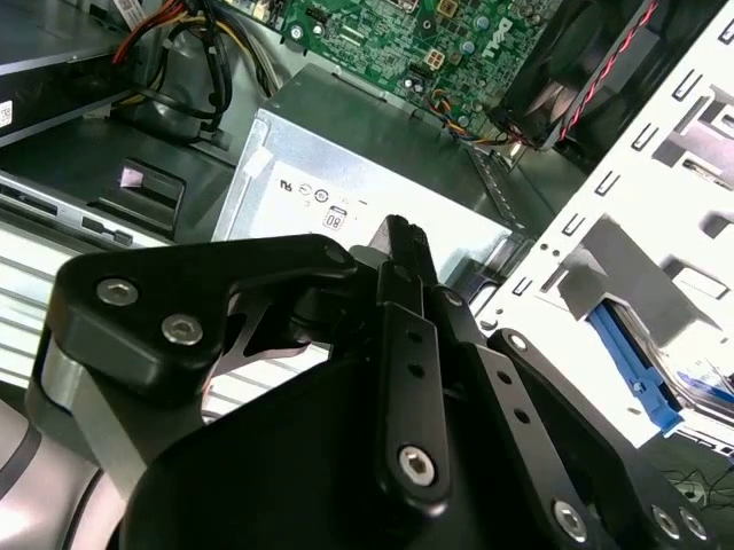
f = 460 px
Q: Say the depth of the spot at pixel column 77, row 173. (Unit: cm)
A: 26.6 centimeters
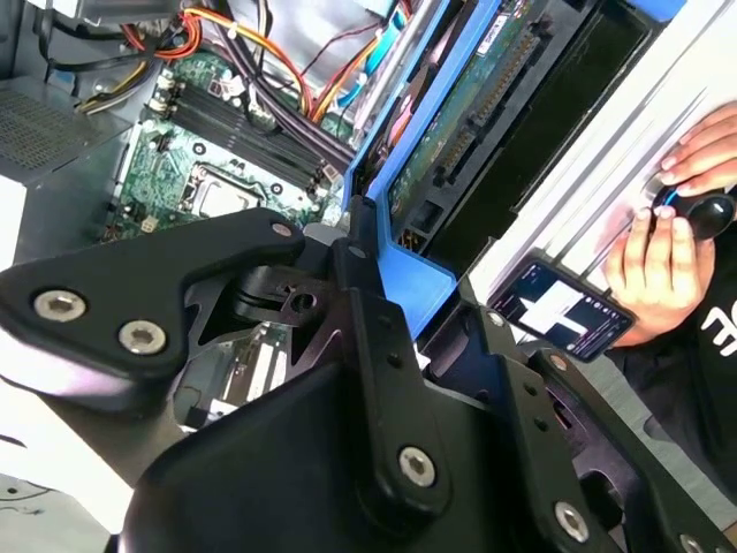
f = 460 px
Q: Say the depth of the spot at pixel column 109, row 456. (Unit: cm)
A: 6.2 centimeters
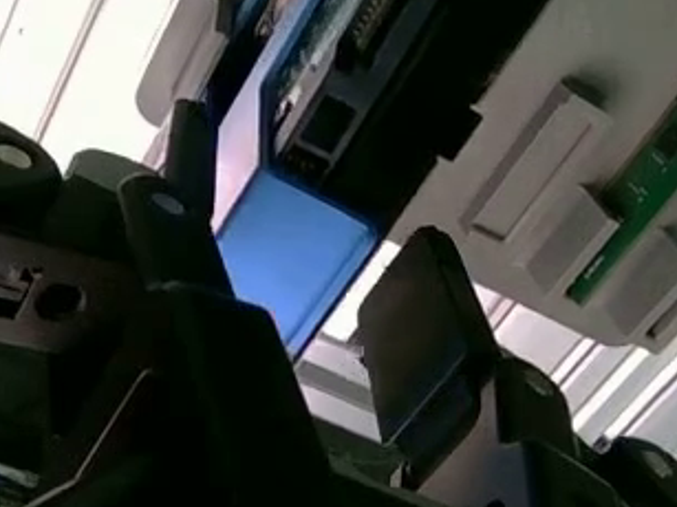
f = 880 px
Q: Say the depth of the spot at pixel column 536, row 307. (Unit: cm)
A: 33.1 centimeters
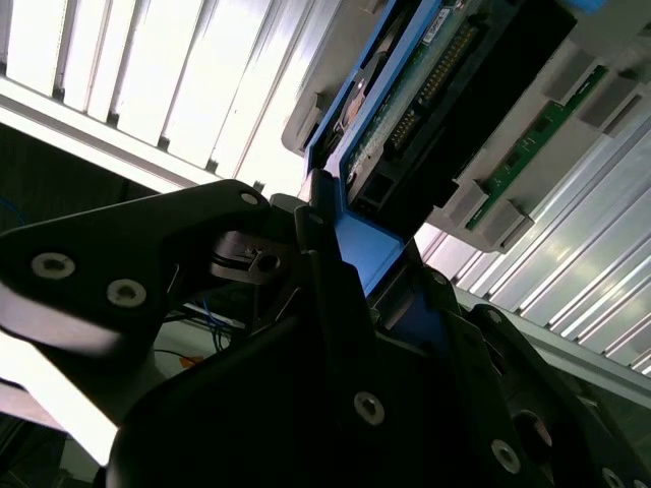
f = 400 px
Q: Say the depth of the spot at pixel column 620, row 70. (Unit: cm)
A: 27.0 centimeters
